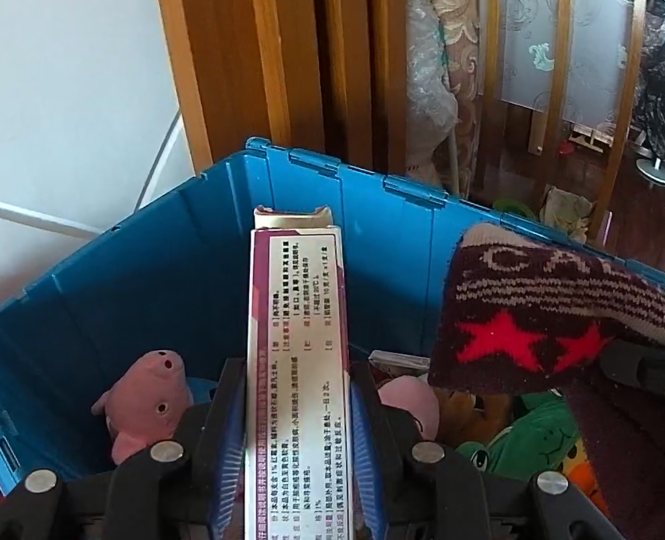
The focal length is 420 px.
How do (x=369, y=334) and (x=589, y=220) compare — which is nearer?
(x=369, y=334)

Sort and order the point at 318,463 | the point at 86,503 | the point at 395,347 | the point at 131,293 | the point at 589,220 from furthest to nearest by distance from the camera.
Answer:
the point at 589,220
the point at 395,347
the point at 131,293
the point at 318,463
the point at 86,503

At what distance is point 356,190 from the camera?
415 mm

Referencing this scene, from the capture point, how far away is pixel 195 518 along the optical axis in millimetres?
66

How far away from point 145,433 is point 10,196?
366mm

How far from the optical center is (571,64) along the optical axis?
3.130 ft

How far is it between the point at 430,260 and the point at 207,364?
31.6cm

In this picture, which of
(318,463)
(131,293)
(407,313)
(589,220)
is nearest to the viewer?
(318,463)

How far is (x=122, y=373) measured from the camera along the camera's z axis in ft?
1.35

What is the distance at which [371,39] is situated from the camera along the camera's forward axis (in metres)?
0.73

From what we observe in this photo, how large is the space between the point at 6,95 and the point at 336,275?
52.6 centimetres

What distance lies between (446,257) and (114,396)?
35.3 centimetres

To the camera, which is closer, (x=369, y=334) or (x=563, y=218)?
(x=369, y=334)

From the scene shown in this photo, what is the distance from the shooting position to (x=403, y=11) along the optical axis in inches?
28.42

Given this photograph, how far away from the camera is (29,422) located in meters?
0.25

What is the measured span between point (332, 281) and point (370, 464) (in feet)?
0.19

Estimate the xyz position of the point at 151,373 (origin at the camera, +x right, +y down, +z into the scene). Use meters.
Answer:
(-0.172, 0.100, 0.367)

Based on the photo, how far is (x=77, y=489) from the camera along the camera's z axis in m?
0.07

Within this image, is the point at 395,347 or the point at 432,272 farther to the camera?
the point at 395,347

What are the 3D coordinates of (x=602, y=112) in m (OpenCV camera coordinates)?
(0.808, -0.454, 0.991)

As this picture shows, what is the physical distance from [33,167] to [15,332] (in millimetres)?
271

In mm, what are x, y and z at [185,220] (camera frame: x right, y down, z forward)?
(-160, -55, 436)

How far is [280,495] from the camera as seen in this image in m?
0.10
